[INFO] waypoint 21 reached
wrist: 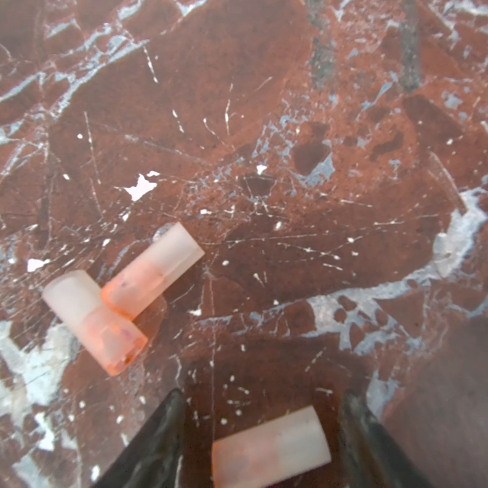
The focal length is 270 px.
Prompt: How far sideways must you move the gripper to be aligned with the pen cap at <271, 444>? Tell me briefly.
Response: About 0.6 cm to the right, I think.

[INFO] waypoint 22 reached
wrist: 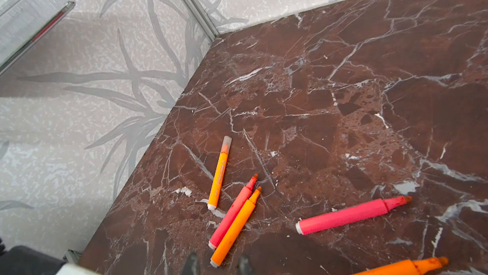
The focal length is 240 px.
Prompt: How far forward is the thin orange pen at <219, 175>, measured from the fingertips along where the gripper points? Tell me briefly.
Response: It's 27.7 cm.

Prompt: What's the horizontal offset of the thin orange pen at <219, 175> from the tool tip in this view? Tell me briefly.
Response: Roughly 1.2 cm to the right.

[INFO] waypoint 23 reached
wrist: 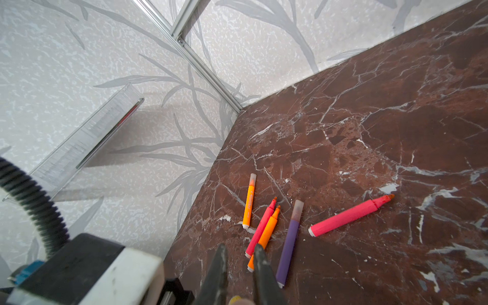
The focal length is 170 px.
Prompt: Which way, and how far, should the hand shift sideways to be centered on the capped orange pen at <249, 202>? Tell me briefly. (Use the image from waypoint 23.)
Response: Just about 3.2 cm to the right.

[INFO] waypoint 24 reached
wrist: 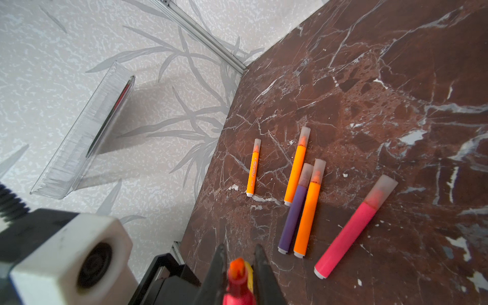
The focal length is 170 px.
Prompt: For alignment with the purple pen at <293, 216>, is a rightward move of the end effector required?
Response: Yes

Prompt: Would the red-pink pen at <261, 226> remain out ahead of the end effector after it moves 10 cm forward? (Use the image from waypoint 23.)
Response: Yes

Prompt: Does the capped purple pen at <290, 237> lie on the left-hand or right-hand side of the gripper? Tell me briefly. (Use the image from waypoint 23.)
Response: Right for the capped purple pen at <290, 237>.

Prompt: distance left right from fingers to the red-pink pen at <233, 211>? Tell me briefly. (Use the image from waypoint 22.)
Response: Around 3.2 cm to the right.

